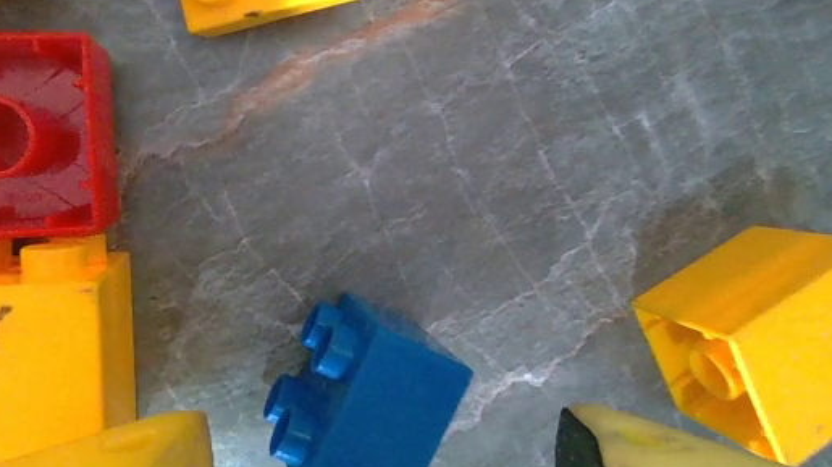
In this photo, which way should my eyes move to go from the small blue lego seen at (364, 417) to the yellow brick seen at (773, 333), right or left? Right
To shift a zoomed-in viewing window from the yellow brick seen at (773, 333) over to the small blue lego seen at (364, 417), would the window move right or left? Left
